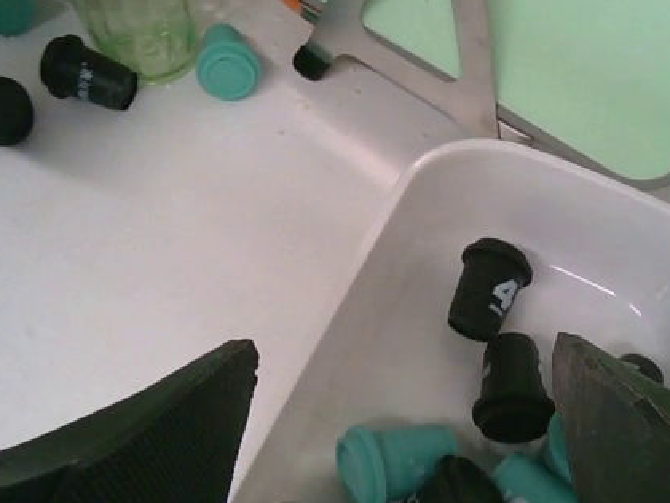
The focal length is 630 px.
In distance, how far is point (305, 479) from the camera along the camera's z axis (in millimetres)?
257

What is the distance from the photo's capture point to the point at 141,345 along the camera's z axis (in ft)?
0.977

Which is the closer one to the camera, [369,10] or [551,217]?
[551,217]

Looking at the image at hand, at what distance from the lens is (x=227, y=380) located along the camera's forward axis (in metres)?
0.133

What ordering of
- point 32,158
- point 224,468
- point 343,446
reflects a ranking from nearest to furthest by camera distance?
point 224,468, point 343,446, point 32,158

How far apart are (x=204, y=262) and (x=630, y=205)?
20.8 cm

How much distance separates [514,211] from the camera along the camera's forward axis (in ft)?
1.008

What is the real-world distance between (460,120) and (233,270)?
0.146 metres

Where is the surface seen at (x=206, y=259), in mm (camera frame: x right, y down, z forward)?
(-64, 4, 326)

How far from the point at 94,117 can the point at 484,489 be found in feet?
0.967

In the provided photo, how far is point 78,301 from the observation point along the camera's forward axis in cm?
31.0

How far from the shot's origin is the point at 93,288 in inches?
12.37

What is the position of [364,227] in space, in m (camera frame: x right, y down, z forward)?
(0.016, -0.013, 0.340)

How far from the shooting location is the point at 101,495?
0.266 feet

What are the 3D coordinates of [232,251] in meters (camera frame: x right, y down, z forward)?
(-0.052, 0.000, 0.329)

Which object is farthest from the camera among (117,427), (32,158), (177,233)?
(32,158)

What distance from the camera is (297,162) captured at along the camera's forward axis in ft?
1.195

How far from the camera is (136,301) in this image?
311mm

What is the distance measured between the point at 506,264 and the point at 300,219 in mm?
113

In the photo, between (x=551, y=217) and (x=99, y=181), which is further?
(x=99, y=181)

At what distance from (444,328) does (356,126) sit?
14.3 cm
